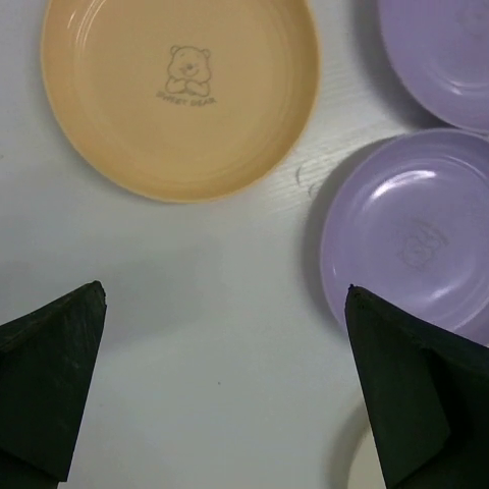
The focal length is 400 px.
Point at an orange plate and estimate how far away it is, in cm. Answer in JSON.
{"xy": [179, 92], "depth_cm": 30.6}
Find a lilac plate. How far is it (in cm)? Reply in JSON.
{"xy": [431, 234], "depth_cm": 34.9}
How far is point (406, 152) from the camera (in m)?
0.330
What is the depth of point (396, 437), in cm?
10.1
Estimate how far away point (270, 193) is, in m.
0.330
